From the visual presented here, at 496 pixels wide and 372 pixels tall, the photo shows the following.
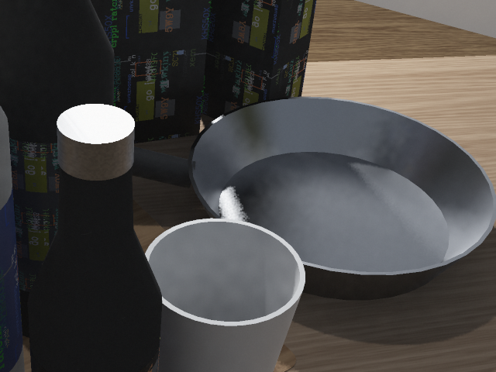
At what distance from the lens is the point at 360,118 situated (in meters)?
0.760

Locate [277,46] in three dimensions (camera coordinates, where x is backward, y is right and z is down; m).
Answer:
(-0.728, 0.025, -0.119)

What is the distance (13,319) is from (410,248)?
323 millimetres

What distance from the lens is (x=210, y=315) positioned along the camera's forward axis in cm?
52.8

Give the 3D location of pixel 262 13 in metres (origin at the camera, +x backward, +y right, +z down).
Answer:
(-0.718, 0.012, -0.145)

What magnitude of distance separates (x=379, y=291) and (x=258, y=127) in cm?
20.7

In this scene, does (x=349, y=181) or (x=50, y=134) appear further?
(x=349, y=181)

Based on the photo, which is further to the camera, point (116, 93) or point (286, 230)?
point (116, 93)

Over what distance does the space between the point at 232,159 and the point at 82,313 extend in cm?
37.4

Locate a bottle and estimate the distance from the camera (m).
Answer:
[95,257], 0.353 m

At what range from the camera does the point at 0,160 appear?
1.317ft

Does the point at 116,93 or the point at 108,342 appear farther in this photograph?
the point at 116,93

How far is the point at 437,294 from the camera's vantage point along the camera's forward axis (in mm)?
628

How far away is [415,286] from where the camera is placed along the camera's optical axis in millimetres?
614

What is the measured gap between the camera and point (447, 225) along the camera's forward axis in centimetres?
69.3

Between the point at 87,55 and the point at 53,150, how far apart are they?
56 millimetres

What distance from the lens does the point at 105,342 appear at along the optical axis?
0.364 m

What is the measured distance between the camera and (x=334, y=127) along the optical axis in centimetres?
76.3
